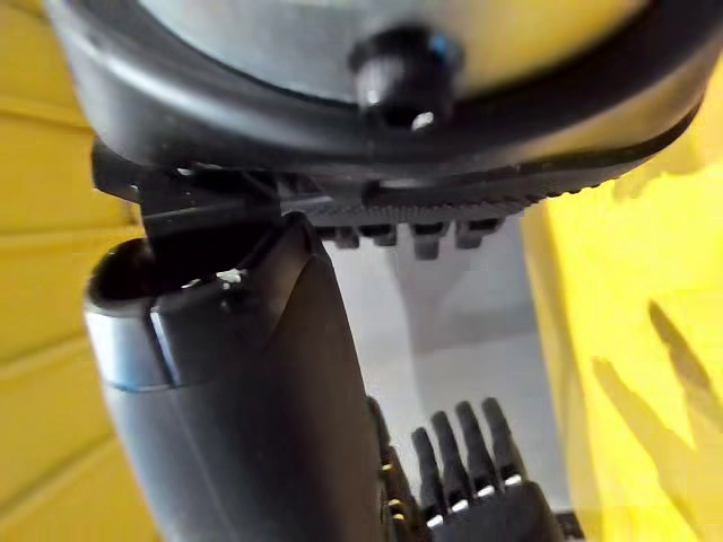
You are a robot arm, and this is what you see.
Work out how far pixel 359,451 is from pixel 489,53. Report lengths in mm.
78mm.

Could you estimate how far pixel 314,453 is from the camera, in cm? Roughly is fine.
6cm.

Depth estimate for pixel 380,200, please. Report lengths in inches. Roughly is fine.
3in.

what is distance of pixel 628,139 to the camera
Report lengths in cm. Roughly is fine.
6cm.

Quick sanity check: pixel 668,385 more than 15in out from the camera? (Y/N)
N.

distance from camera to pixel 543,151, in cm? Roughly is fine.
6cm.

